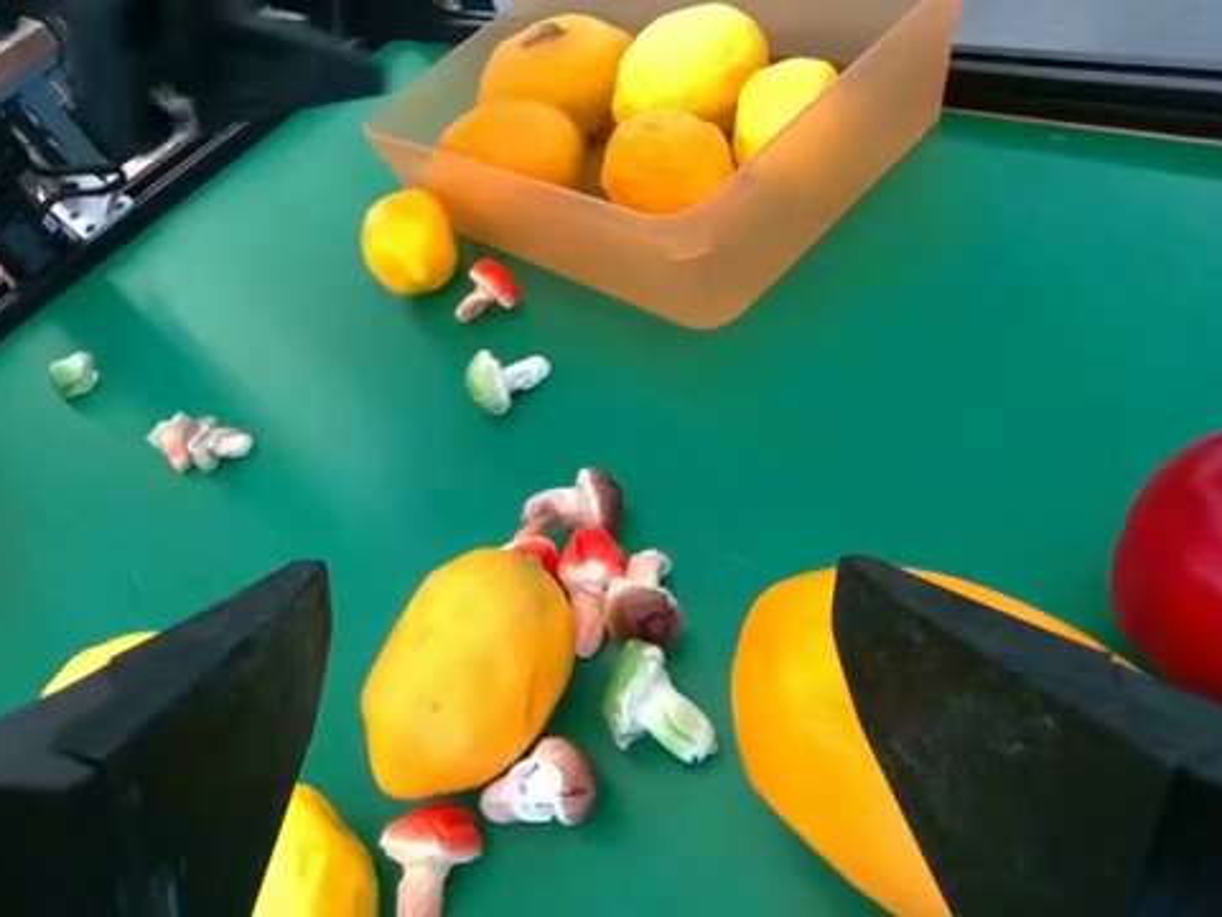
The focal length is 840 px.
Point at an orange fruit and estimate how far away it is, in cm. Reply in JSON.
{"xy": [518, 136], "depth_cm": 41.5}
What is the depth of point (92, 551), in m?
0.428
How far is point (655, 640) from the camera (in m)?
0.262
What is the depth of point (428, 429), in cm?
38.6
